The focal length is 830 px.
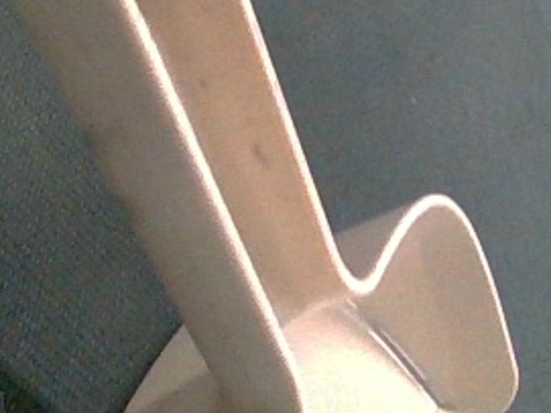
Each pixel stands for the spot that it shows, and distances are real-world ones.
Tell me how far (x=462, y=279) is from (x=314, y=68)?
10.6 centimetres

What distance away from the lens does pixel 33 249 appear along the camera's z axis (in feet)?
0.598

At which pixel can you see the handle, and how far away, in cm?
(133, 62), 10.2 cm

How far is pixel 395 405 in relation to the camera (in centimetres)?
28.8

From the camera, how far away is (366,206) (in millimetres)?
321

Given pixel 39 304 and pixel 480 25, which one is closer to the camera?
pixel 39 304

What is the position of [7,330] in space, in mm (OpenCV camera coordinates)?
(-56, 26, 172)

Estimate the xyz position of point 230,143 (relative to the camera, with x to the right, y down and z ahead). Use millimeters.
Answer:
(-7, -10, 125)

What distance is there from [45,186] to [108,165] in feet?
0.280

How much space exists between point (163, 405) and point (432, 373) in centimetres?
15.0

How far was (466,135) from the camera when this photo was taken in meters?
0.444

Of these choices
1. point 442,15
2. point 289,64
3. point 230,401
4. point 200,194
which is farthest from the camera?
point 442,15

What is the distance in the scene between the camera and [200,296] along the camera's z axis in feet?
0.385

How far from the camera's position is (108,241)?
0.663 feet

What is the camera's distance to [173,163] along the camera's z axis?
0.107 meters

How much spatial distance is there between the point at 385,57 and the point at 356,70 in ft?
0.116

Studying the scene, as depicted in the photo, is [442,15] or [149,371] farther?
[442,15]

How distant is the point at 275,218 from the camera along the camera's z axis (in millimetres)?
133
